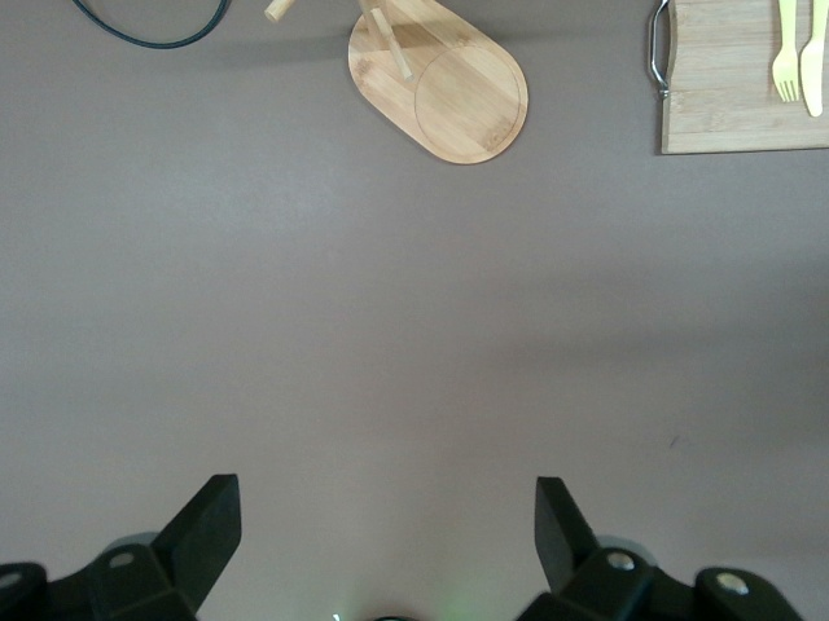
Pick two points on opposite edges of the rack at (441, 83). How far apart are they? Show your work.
Actual span ≈ 13.7 cm
Edges: (395, 125), (471, 25)
Span in the image = sqrt((471 - 395)^2 + (125 - 25)^2) = 126 px
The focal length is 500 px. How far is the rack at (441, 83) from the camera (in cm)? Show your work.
Depth = focal length * actual span / span in the image = 500 * 13.7 / 126 = 54.4 cm
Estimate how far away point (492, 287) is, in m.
0.614
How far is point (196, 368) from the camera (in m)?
0.638
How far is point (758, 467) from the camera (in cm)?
64.6
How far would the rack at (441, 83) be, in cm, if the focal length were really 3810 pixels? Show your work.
Depth = focal length * actual span / span in the image = 3810 * 13.7 / 126 = 414.3 cm
